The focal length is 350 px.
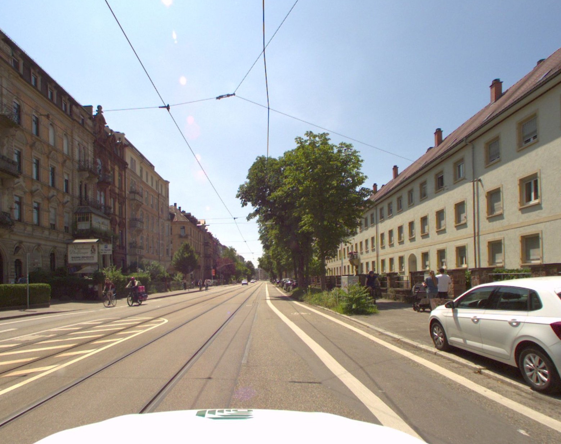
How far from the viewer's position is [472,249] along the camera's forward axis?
25.6 metres

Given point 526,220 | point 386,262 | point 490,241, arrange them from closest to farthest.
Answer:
point 526,220 < point 490,241 < point 386,262

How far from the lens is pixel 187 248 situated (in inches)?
2676

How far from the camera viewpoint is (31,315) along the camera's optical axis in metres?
13.8

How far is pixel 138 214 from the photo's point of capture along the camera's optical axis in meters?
49.2

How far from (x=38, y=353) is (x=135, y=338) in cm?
241

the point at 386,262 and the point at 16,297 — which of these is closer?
the point at 16,297

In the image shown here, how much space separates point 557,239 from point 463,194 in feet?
27.8

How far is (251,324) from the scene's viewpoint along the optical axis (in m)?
10.9

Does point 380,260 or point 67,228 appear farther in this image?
point 380,260

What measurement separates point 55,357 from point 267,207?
3009cm

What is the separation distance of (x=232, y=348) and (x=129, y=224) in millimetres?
43056

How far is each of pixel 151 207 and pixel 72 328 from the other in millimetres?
48617

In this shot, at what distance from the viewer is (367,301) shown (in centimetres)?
1482

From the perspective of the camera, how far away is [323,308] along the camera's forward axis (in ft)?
55.0

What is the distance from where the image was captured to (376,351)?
7.13m

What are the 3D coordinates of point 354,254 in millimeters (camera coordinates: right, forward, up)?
(10092, 52928, -4771)

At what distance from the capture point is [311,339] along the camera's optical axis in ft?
27.0

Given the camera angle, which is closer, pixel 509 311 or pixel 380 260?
pixel 509 311

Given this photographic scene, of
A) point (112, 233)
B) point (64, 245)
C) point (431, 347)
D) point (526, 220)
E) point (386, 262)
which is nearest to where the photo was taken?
point (431, 347)

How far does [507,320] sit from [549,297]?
2.15 feet

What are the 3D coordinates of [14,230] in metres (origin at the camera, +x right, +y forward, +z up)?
(-19.75, 23.12, -0.42)

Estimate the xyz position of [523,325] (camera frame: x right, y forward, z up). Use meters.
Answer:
(3.31, 5.38, -1.46)
